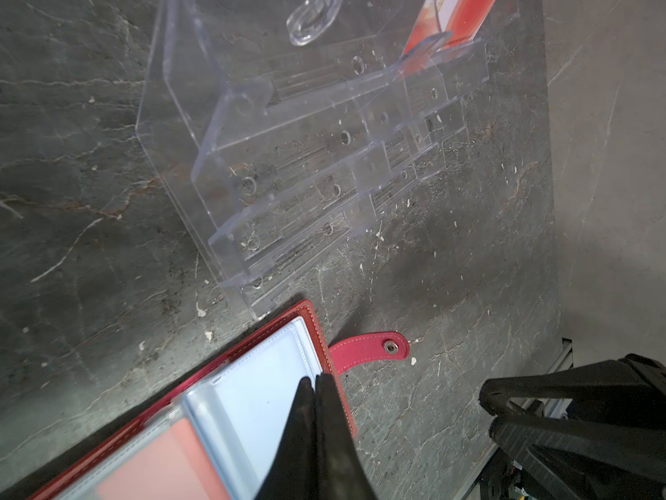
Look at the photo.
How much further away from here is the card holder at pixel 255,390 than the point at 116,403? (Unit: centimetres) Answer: 3.2
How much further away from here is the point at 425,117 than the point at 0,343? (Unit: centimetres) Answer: 17.7
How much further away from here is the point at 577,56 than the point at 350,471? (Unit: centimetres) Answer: 46.9
